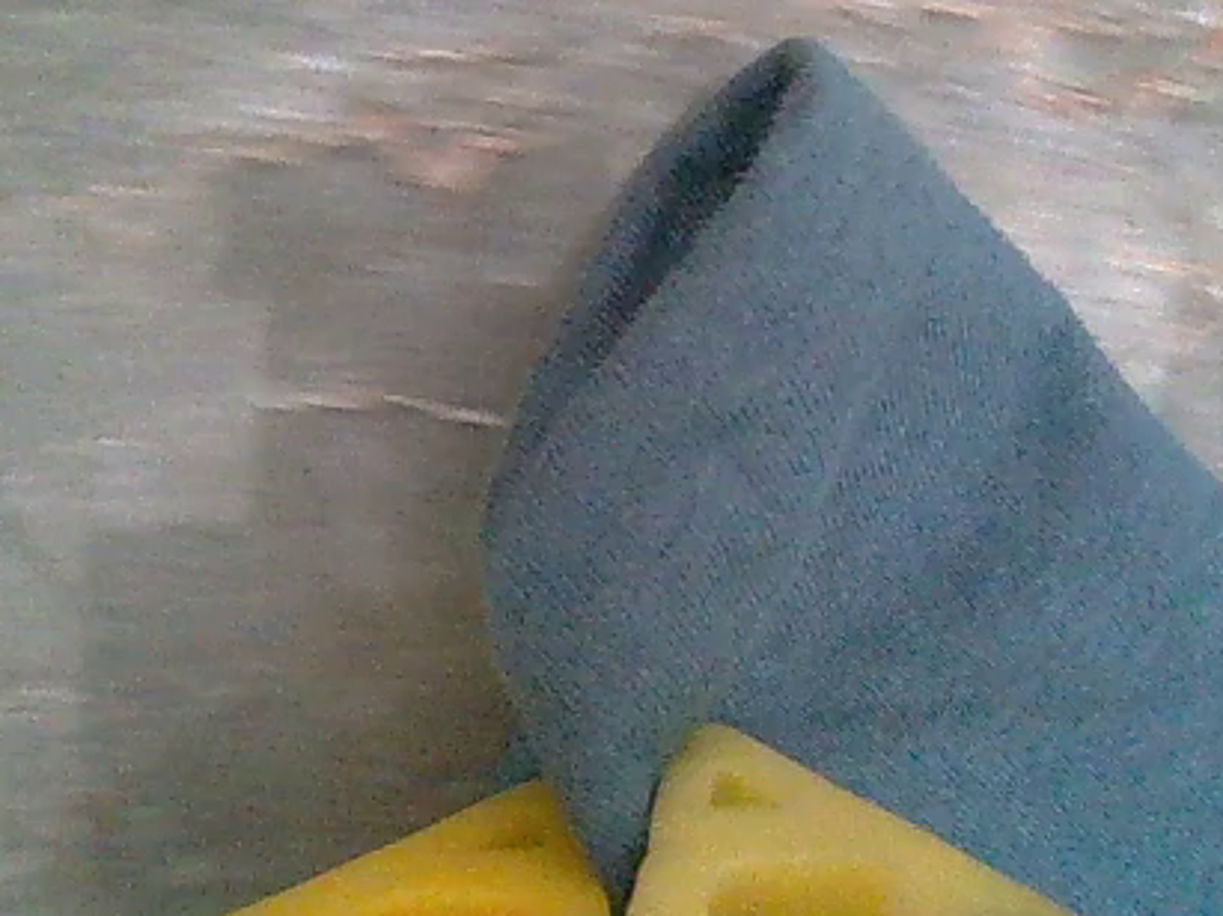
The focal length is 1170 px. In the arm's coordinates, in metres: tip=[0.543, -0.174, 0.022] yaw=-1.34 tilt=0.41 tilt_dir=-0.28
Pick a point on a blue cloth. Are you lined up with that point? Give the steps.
Blue cloth: pixel (837, 498)
Where the gripper would land: (612, 785)
Offset right in the image ≈ 0.016 m
Offset up in the image ≈ 0.025 m
Image right, in the arm's axes = (cos(yaw), sin(yaw)) = (cos(-1.34), sin(-1.34)) = (0.229, -0.973)
Image up, in the arm's axes = (-sin(yaw), cos(yaw)) = (0.973, 0.229)
Move = offset right · image right + offset up · image up = 0.016 · (0.229, -0.973) + 0.025 · (0.973, 0.229) = (0.028, -0.010) m
New position = tip + move = (0.543, -0.174) + (0.028, -0.010) = (0.571, -0.184) m
Distance to move = √(0.028² + (-0.010)²) = 0.030 m
Lined up (within 0.02 m)? 0.030 ≥ 0.02, so no
